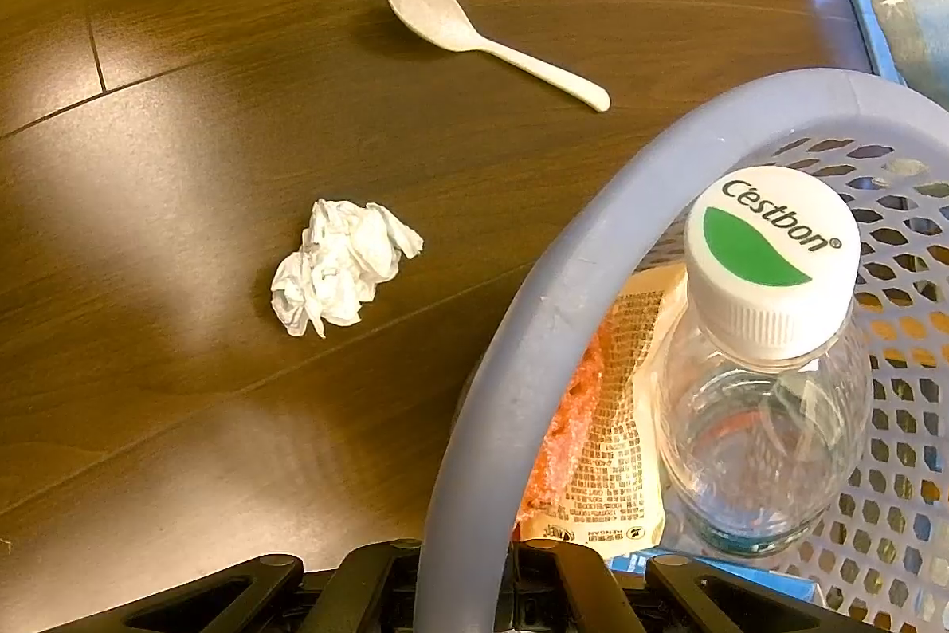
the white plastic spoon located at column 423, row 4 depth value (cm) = 24.5
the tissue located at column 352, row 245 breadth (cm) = 4.0
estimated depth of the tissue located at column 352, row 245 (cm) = 23.2
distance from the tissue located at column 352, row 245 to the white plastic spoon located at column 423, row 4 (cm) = 13.0
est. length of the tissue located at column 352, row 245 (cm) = 6.2
